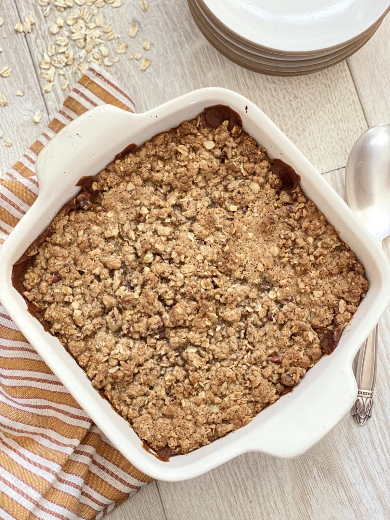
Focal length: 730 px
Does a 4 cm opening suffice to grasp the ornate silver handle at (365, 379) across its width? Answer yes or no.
Yes.
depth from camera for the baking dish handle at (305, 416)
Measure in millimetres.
About 534 mm.
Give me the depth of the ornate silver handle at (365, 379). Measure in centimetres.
61.2 cm from the camera.
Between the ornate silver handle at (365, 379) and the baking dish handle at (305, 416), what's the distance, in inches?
Around 4.0 in.
